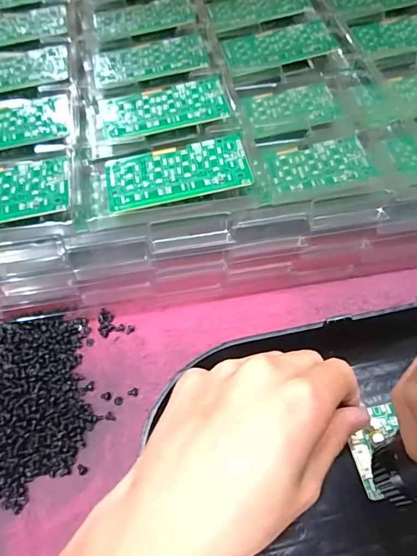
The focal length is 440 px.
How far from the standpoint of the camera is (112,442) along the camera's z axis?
0.872ft

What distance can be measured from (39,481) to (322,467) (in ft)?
0.530

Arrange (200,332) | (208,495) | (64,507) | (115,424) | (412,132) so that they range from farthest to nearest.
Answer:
(412,132), (200,332), (115,424), (64,507), (208,495)

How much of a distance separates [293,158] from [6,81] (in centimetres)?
23.5

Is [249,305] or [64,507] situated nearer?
[64,507]

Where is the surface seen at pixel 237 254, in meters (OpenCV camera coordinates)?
(0.019, -0.015, 0.289)

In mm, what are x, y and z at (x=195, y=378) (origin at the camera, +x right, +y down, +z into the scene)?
(-7, 50, 218)

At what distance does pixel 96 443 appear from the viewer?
26.5 centimetres

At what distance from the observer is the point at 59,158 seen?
0.968 feet

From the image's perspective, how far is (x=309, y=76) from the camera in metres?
0.369

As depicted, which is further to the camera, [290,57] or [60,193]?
[290,57]

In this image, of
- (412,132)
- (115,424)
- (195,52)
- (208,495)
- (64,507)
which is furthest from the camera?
(195,52)

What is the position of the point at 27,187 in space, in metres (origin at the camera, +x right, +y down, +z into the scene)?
(-0.117, -0.058, 0.281)

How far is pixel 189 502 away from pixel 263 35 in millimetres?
378

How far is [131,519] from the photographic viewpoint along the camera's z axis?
0.174m

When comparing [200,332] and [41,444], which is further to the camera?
[200,332]

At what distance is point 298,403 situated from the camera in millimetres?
179

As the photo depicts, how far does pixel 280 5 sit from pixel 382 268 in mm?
273

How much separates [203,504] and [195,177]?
196 millimetres

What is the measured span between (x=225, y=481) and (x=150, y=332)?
0.480 ft

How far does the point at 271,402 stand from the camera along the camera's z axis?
0.592 ft

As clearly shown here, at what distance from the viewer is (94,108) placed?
0.331 metres

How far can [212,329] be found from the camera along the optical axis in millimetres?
304
